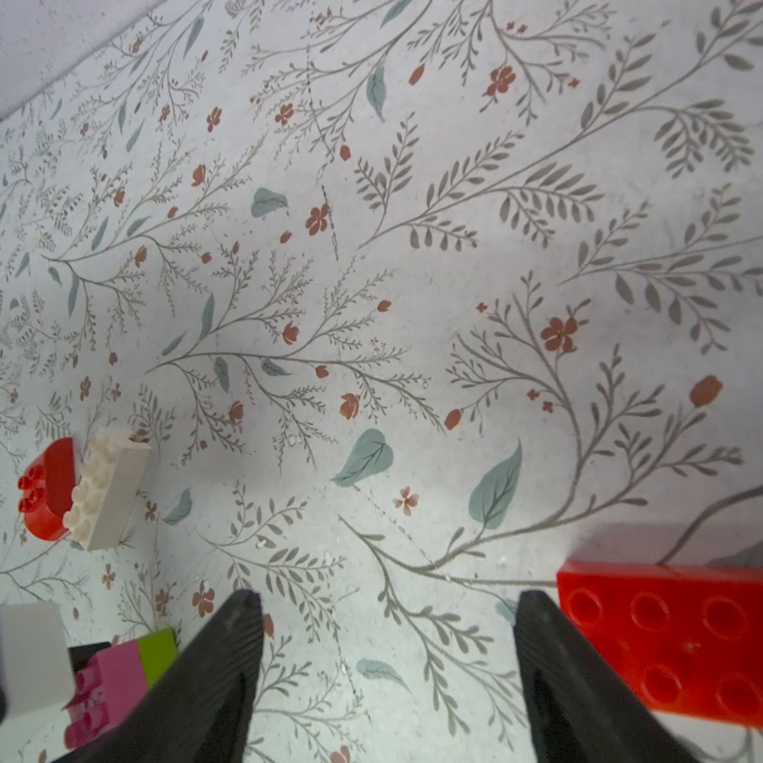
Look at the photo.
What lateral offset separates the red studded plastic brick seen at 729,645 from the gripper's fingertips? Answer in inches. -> right by 3.3 inches
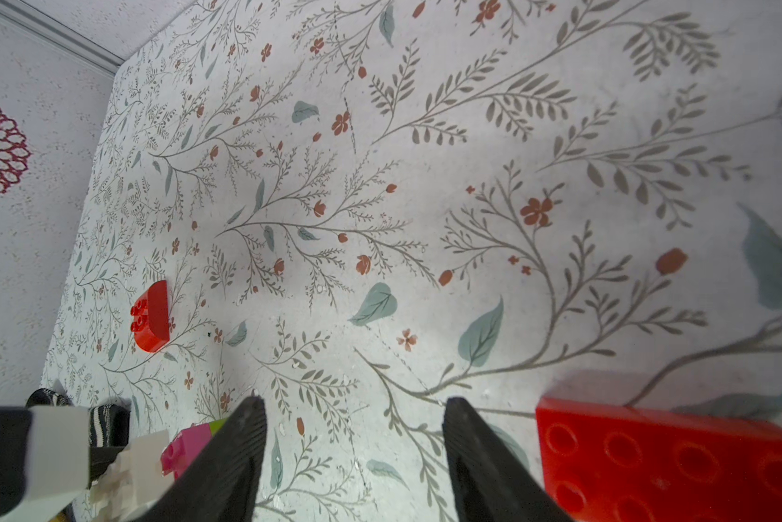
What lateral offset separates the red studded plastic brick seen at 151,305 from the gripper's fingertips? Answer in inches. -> left by 8.3 inches
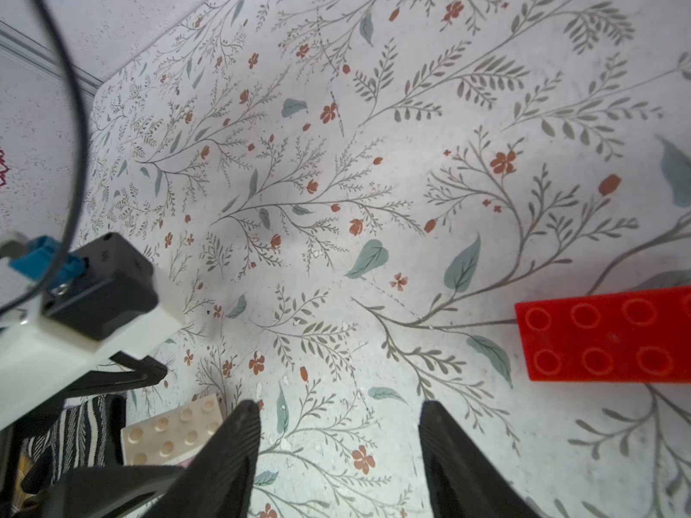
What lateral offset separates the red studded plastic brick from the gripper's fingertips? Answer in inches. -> right by 4.5 inches
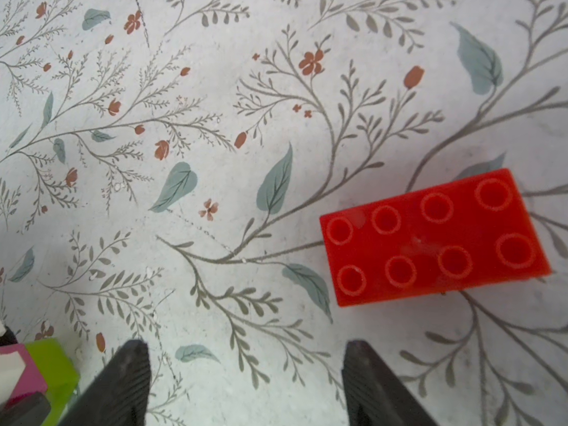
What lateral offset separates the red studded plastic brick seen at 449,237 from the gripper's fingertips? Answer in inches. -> right by 2.5 inches
